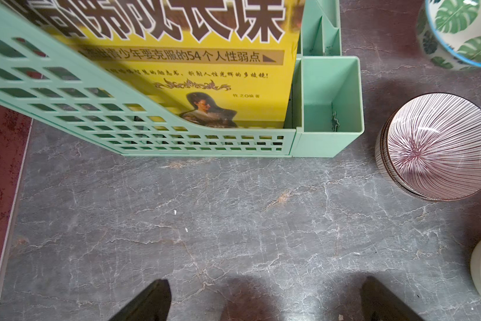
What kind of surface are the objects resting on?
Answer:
A grey, marble-patterned surface
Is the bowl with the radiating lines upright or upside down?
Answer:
Upright
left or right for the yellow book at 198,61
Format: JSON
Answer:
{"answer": "left"}
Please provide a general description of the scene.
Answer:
A pale green perforated plastic organizer holds a yellow book with Chinese text on its cover, and a small compartment is attached to the organizer's side. To the right are a bowl with fine dark radiating lines and, partly in view, a container with a green leaf pattern. Dark gripper tips are visible at the bottom edge.
